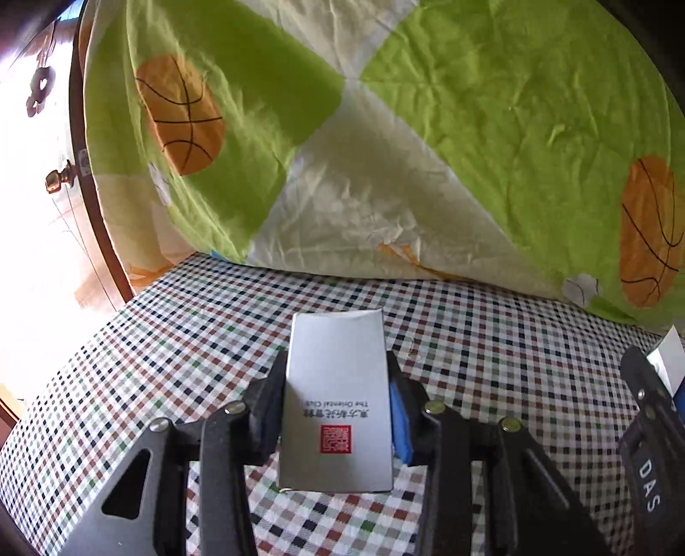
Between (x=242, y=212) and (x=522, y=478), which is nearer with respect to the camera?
(x=522, y=478)

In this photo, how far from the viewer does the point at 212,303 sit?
10.07 inches

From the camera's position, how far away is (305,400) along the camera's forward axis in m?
0.089

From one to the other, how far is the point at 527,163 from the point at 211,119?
283 millimetres

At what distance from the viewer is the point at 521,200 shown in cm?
16.2

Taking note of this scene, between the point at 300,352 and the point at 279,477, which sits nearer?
the point at 279,477

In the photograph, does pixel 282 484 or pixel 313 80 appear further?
pixel 313 80

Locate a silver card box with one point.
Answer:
[338, 398]

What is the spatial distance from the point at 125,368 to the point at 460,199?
0.337 meters

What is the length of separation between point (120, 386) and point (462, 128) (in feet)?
1.141

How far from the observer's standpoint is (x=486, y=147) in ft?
0.487

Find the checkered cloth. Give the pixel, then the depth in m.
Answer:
[171, 364], 0.188 m

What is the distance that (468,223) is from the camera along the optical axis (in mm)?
205

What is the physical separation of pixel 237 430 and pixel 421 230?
213 millimetres

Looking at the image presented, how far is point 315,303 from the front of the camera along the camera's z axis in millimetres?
249

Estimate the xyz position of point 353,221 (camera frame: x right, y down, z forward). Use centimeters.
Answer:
(1.7, -6.5, 23.4)

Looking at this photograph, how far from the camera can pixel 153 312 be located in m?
0.245

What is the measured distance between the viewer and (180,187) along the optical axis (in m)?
0.246

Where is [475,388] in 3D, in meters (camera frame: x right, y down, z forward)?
(0.101, 0.070, 0.161)
